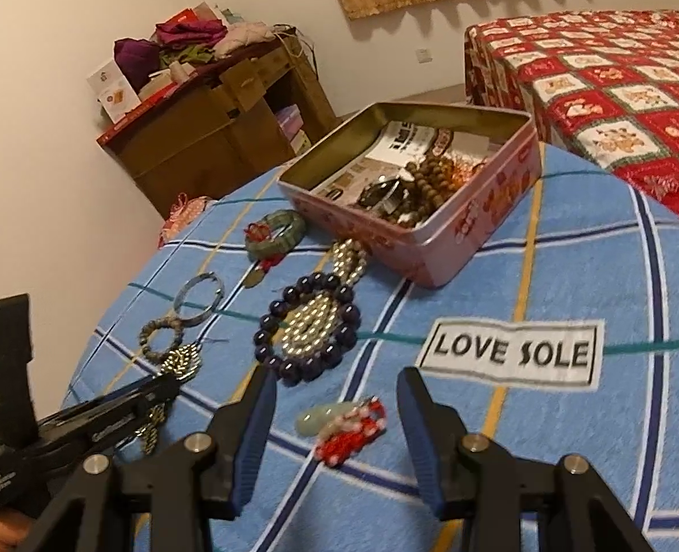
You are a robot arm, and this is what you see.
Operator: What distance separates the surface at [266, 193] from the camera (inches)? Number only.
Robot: 16.5
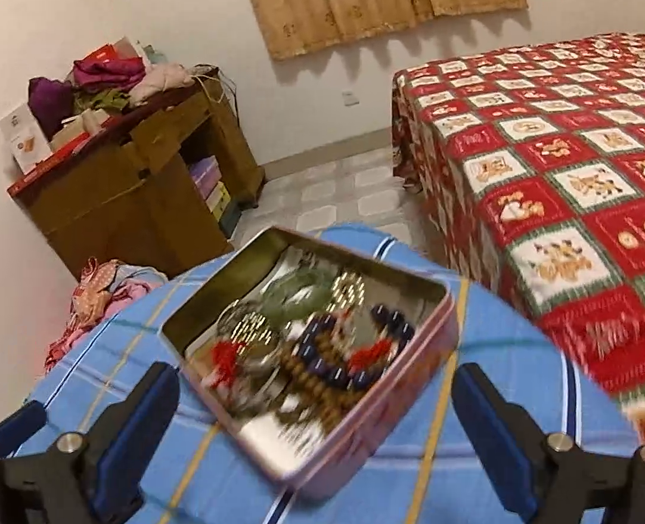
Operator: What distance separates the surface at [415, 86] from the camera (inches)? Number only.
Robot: 33.5
